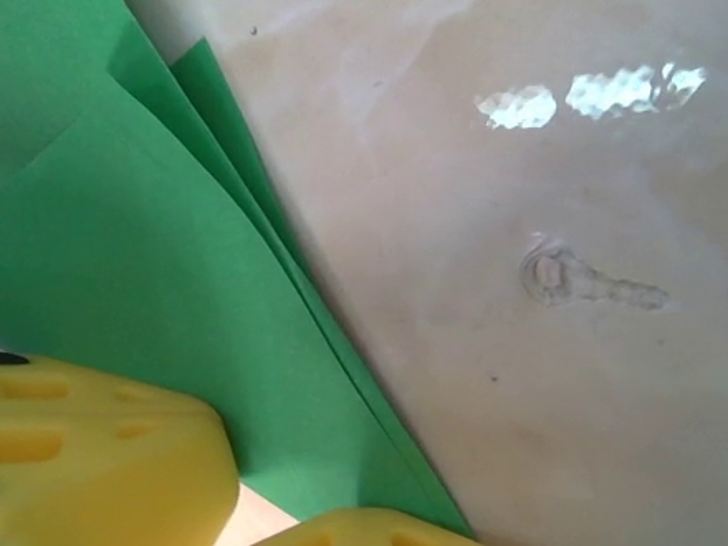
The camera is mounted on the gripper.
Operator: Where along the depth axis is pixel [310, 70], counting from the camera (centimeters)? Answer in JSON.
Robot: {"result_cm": 7.4}
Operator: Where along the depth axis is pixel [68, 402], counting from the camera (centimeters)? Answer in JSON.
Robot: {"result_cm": 9.3}
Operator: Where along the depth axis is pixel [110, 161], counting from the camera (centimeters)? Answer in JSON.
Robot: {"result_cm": 8.9}
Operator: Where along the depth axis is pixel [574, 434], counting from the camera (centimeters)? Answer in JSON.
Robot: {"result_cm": 7.0}
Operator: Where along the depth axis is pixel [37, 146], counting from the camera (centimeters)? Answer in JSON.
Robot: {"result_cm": 9.9}
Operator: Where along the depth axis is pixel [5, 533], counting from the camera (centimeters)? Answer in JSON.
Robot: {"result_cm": 6.5}
